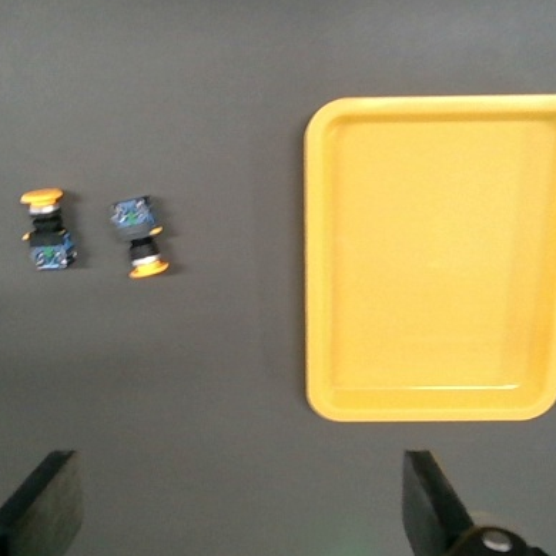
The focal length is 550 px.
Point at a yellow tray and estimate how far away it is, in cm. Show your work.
Position in the image: (445, 203)
Edges: (450, 97), (450, 419)
Size in pixels = 419 - 97 = 322 px
Actual size ≈ 33.4 cm
Depth = focal length × actual size / size in pixels = 550 × 33.4 / 322 = 57.0 cm
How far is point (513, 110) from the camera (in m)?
0.505
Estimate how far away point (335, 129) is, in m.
0.529
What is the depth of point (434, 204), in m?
0.553
